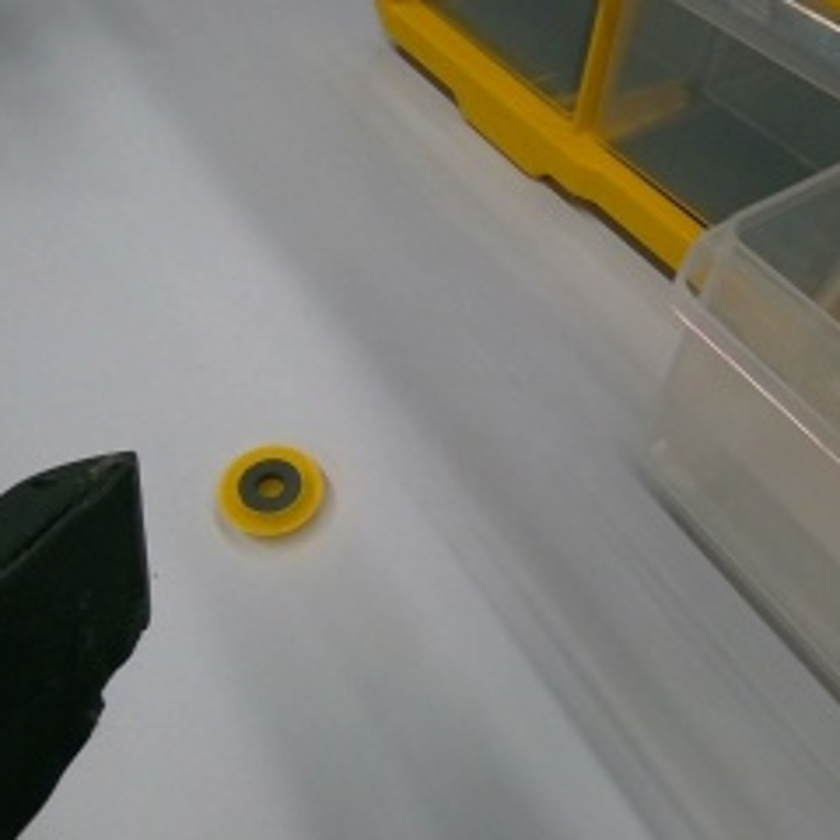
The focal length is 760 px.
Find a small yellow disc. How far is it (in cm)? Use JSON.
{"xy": [274, 491], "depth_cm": 22.1}
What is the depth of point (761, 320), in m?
0.142
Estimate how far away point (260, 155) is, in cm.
31.8
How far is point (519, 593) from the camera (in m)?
0.210
